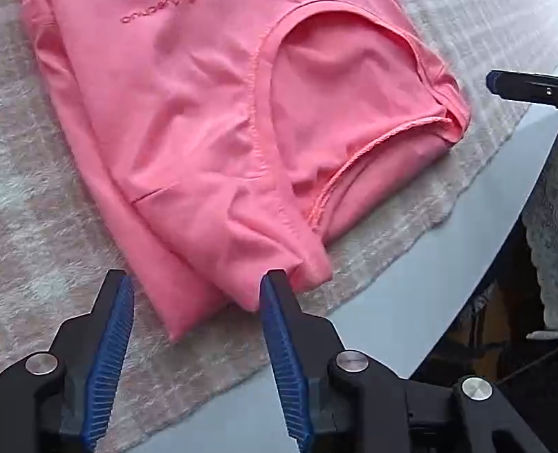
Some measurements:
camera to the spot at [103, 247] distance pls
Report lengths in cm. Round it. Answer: ~15 centimetres
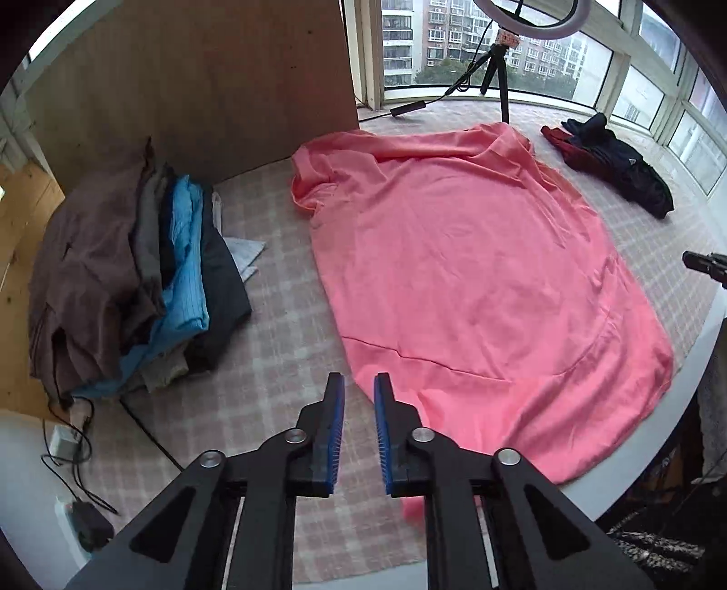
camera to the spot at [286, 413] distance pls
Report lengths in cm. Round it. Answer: ~23 centimetres
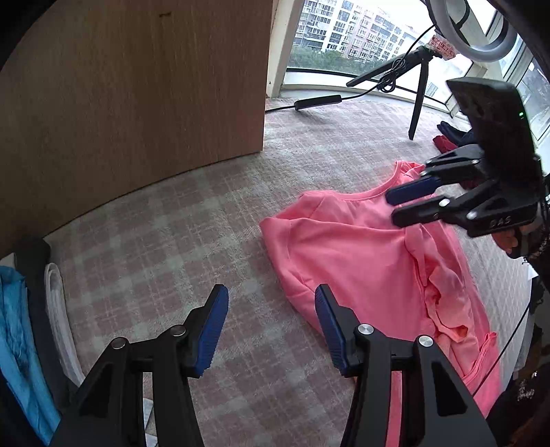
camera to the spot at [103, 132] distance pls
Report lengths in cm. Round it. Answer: ~10 centimetres
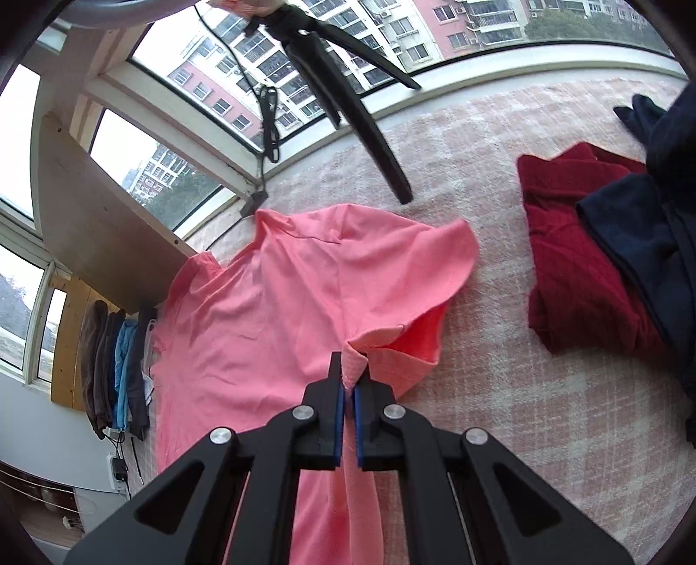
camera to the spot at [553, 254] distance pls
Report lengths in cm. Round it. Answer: ~11 centimetres
